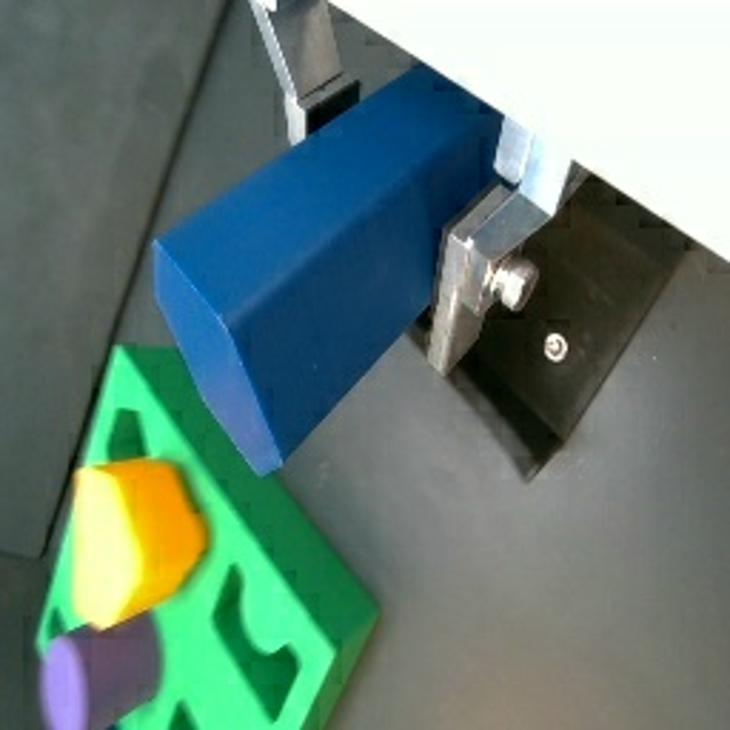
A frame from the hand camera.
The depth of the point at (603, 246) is 0.20 m.
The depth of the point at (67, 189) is 0.36 m.
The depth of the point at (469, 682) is 0.24 m.
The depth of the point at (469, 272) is 0.11 m.
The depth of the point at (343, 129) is 0.13 m.
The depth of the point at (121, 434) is 0.34 m.
